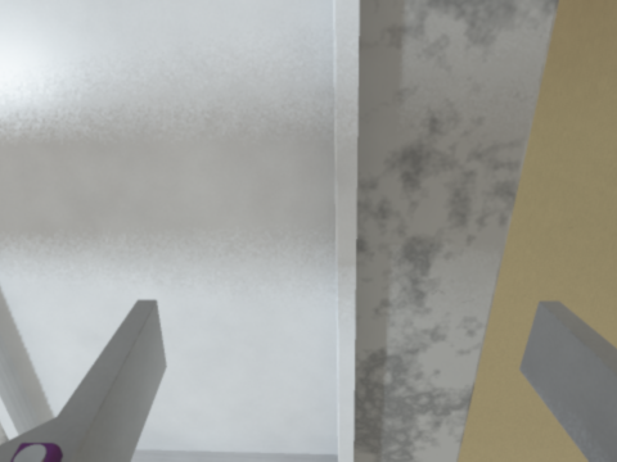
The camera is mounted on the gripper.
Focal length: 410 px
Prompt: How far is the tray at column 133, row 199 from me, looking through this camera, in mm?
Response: About 174 millimetres.

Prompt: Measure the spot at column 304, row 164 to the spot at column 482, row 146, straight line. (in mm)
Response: About 71 millimetres.

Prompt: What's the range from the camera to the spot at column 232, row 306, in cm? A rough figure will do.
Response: About 20 centimetres.

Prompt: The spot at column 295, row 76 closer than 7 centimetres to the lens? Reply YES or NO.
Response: NO.

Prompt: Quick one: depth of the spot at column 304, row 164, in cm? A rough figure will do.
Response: About 17 centimetres.

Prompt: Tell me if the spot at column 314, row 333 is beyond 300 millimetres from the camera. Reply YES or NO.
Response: NO.

